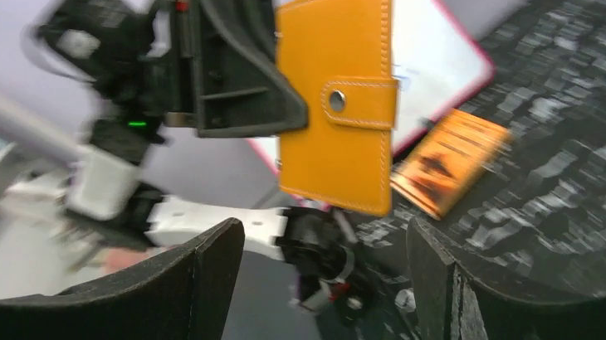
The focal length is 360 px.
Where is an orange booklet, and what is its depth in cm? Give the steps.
Location: (440, 170)
Edges: (412, 202), (483, 119)
Size in the image = sqrt((483 - 412)^2 + (202 - 119)^2) = 109 px
Real size ≈ 17.5 cm
Depth = focal length * real size / size in the image = 360 * 17.5 / 109 = 57.8 cm
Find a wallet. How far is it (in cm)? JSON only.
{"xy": [334, 62], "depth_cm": 16.9}
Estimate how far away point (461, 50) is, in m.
0.61
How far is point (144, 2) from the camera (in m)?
0.58
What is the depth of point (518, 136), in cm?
54.6
